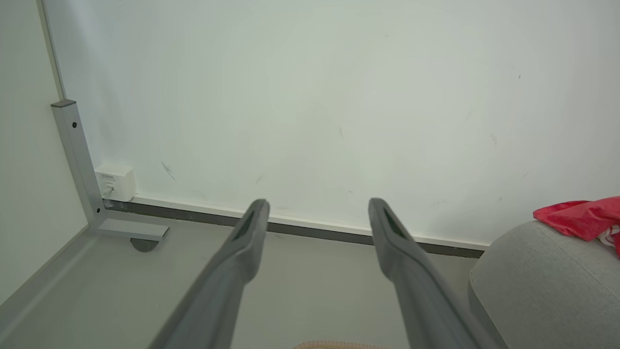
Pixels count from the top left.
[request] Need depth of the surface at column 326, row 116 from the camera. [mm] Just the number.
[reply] 648
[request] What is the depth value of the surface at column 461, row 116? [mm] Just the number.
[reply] 647
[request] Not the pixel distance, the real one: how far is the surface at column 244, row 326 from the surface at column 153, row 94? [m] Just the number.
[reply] 0.604
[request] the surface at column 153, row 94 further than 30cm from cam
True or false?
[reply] true
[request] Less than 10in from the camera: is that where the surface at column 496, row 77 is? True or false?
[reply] false
